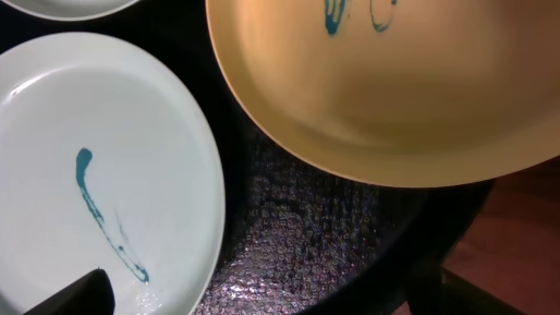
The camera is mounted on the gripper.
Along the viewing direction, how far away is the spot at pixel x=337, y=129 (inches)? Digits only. 6.7
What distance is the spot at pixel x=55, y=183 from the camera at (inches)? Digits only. 7.7
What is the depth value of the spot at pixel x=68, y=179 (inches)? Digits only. 7.7
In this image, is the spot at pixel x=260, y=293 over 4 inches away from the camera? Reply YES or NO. YES
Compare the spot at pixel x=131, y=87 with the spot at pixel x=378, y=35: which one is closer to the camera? spot at pixel x=378, y=35
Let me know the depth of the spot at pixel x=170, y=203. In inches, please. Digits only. 7.3
